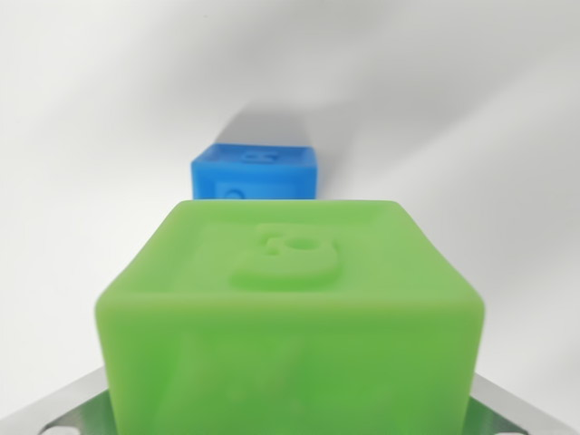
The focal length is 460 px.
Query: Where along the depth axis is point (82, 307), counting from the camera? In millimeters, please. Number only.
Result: 271
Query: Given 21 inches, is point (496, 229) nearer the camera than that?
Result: Yes.
